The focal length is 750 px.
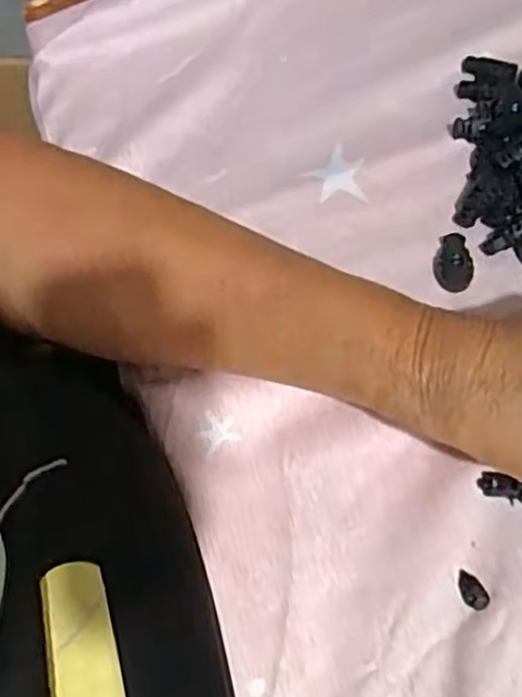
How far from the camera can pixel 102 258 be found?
0.964 feet

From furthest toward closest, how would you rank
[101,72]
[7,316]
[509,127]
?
1. [101,72]
2. [509,127]
3. [7,316]

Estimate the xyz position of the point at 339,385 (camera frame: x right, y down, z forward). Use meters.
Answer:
(0.029, 0.013, 0.279)

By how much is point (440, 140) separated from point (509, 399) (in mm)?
194

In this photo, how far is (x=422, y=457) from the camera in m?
0.319

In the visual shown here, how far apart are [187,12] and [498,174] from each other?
20.5 centimetres

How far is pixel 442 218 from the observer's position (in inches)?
14.63

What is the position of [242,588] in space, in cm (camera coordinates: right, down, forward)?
(-0.7, 9.1, 29.6)

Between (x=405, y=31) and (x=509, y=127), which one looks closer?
(x=509, y=127)

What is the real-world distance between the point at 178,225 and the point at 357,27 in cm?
20.6

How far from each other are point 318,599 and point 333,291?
118 millimetres

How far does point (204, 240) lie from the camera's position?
29.9cm

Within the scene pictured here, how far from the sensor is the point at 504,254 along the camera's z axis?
1.179 ft

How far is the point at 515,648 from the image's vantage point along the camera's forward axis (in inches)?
11.29

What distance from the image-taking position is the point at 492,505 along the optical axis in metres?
0.310

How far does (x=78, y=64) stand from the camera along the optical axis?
41.5 cm

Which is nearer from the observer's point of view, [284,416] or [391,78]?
[284,416]

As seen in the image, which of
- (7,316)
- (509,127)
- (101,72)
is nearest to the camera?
(7,316)

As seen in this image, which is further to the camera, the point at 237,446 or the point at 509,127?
the point at 509,127

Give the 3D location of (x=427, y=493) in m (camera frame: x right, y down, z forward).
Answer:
(0.069, 0.059, 0.313)

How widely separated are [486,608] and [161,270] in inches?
7.10

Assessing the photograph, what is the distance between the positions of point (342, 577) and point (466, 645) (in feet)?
0.169

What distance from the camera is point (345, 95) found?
0.406 m
